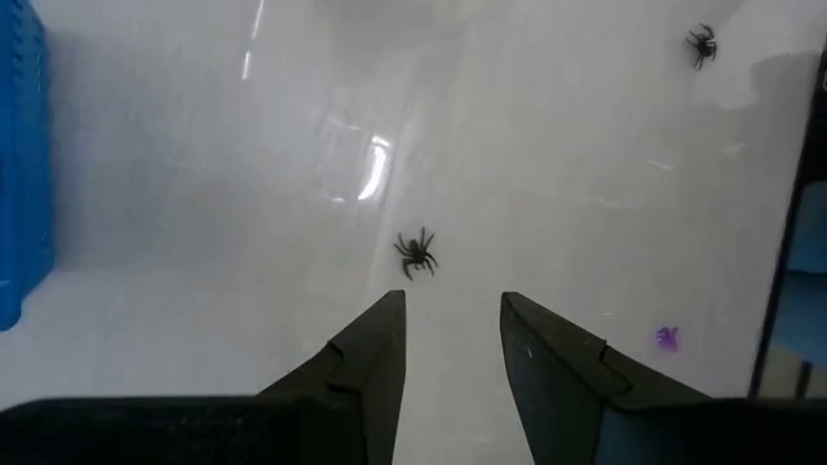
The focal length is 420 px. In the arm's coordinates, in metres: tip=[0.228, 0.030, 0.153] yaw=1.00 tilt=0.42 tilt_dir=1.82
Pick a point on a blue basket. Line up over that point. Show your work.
Blue basket: at (27, 244)
Spot straight below the gripper: (359, 256)
Gap right in the picture ≈ -0.149 m
Gap up in the picture ≈ 0.014 m
Picture right, in the arm's axes = (cos(yaw), sin(yaw)) = (cos(1.00), sin(1.00)) = (0.540, 0.841)
Picture up, in the arm's axes = (-sin(yaw), cos(yaw)) = (-0.841, 0.540)
Move = gap right × picture right + gap up × picture up = -0.149 × (0.540, 0.841) + 0.014 × (-0.841, 0.540) = (-0.092, -0.118) m
Goal = tip + move = (0.228, 0.030) + (-0.092, -0.118) = (0.136, -0.088) m
Distance to move = √((-0.092)² + (-0.118)²) = 0.150 m
Already lined up (within 0.02 m)? 0.150 ≥ 0.02, so no
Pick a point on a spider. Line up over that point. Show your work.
Spider: at (418, 257)
Spot straight below the gripper: (359, 256)
Gap right in the picture ≈ 0.038 m
Gap up in the picture ≈ -0.002 m
Picture right, in the arm's axes = (cos(yaw), sin(yaw)) = (cos(1.00), sin(1.00)) = (0.540, 0.841)
Picture up, in the arm's axes = (-sin(yaw), cos(yaw)) = (-0.841, 0.540)
Move = gap right × picture right + gap up × picture up = 0.038 × (0.540, 0.841) + (-0.002) × (-0.841, 0.540) = (0.022, 0.031) m
Goal = tip + move = (0.228, 0.030) + (0.022, 0.031) = (0.250, 0.061) m
Distance to move = √(0.022² + 0.031²) = 0.038 m
Already lined up (within 0.02 m)? 0.038 ≥ 0.02, so no
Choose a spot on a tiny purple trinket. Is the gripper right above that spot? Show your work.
Tiny purple trinket: at (667, 333)
Spot straight below the gripper: (359, 256)
Gap right in the picture ≈ 0.259 m
Gap up in the picture ≈ -0.075 m
Picture right, in the arm's axes = (cos(yaw), sin(yaw)) = (cos(1.00), sin(1.00)) = (0.540, 0.841)
Picture up, in the arm's axes = (-sin(yaw), cos(yaw)) = (-0.841, 0.540)
Move = gap right × picture right + gap up × picture up = 0.259 × (0.540, 0.841) + (-0.075) × (-0.841, 0.540) = (0.203, 0.177) m
Goal = tip + move = (0.228, 0.030) + (0.203, 0.177) = (0.431, 0.207) m
Distance to move = √(0.203² + 0.177²) = 0.269 m
Lined up (within 0.02 m)? 0.269 ≥ 0.02, so no
